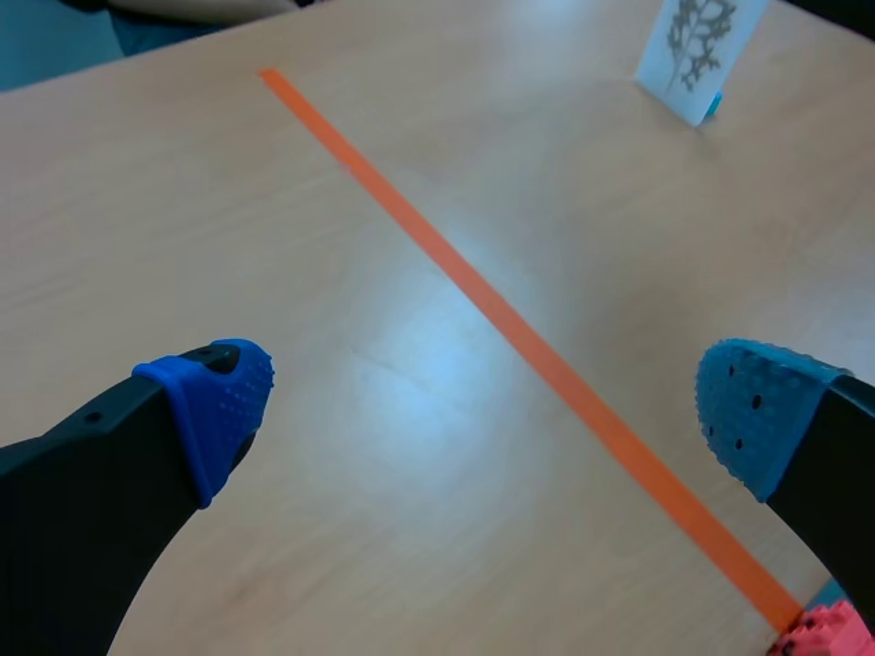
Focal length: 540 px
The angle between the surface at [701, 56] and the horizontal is 88 degrees.
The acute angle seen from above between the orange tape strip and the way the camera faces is 38 degrees.
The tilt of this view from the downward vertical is 35 degrees.
